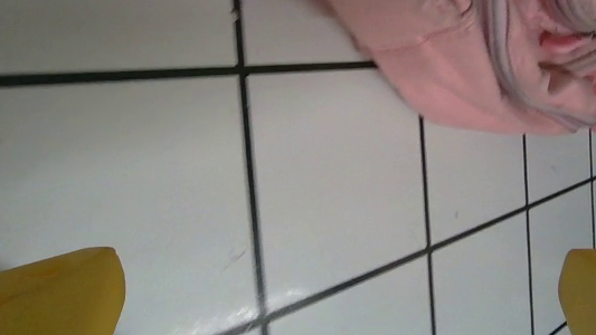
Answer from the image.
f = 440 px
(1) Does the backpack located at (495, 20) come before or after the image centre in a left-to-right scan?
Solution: after
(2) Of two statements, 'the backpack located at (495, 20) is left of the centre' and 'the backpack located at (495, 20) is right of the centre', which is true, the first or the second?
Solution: the second
